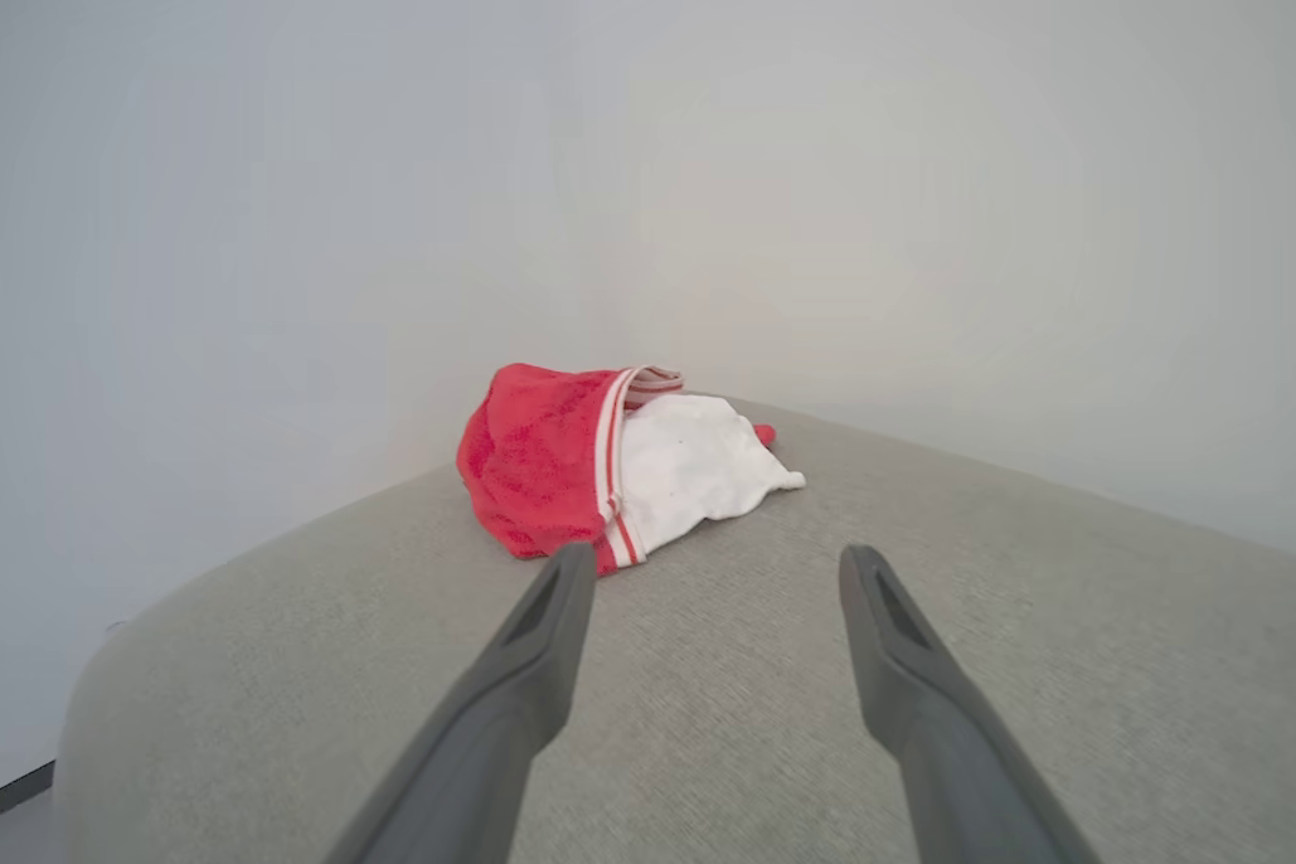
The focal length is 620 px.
<question>Which way does the grey cushion near (1256, 703) travel if it's shoved outward, away from the photo's middle, left or right?</question>
<answer>right</answer>
<question>To find the grey cushion near (1256, 703) in a copy of this photo flipped top-to-bottom, should you look on the right or left?</question>
<answer>right</answer>
